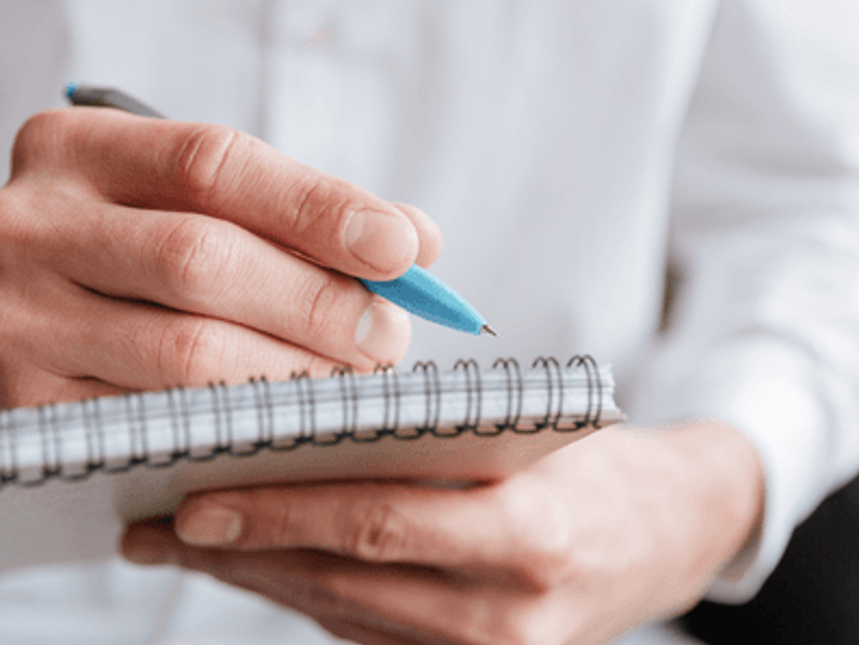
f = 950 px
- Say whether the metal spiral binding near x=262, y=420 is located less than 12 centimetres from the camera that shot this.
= no
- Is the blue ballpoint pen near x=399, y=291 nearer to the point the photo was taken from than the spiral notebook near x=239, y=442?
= no
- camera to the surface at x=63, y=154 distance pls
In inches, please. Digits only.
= 9.8
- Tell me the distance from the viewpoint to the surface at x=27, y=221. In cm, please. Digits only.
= 24.5
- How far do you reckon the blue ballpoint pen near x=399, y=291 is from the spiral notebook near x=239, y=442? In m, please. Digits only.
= 0.059
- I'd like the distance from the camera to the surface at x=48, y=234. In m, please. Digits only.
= 0.241
